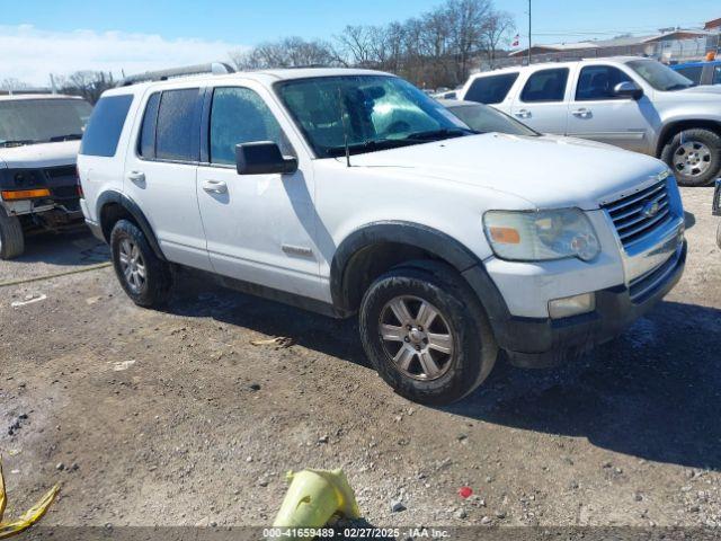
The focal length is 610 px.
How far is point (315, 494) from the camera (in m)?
2.50
